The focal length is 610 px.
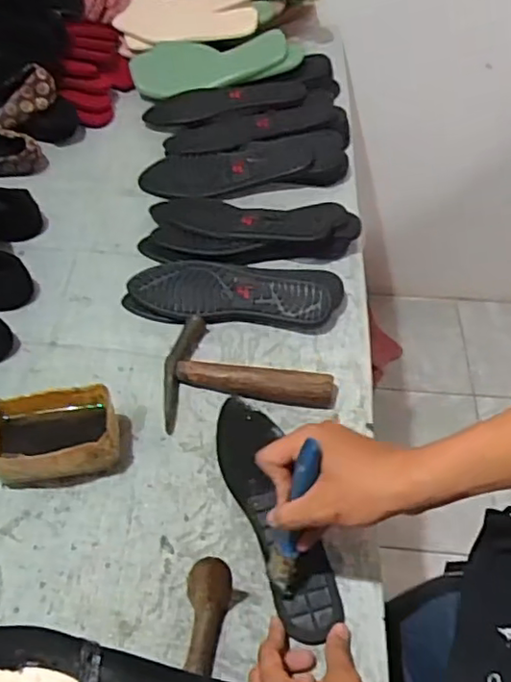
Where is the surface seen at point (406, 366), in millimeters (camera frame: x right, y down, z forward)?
(404, 68, 1696)

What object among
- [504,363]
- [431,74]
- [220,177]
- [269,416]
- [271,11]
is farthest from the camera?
[504,363]

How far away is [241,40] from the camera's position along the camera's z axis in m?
0.979

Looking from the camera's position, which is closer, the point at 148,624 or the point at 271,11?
the point at 148,624

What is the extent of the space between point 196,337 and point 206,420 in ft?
0.325

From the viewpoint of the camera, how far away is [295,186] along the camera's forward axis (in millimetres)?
865

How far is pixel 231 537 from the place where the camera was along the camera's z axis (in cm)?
58.2

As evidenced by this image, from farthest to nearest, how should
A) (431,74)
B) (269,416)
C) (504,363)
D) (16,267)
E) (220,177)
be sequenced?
(504,363), (431,74), (220,177), (16,267), (269,416)

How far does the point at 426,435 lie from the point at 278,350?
0.887 metres

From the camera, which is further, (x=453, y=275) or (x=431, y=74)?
(x=453, y=275)

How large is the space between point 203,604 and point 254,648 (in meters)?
0.063

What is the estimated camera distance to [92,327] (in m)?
0.723

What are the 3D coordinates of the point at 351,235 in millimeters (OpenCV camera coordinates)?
(118, -132, 782)

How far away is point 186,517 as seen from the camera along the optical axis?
1.943 feet

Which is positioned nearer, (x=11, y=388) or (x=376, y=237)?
(x=11, y=388)

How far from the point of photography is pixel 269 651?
0.484 meters

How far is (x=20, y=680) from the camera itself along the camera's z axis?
0.329 metres

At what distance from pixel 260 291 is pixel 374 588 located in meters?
0.340

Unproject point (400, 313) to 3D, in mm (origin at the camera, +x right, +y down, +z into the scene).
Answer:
(410, -79, 1803)

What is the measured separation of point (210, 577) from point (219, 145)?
0.604m

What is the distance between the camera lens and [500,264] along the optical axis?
1815 millimetres

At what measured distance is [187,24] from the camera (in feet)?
3.395

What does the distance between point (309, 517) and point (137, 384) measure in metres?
0.287
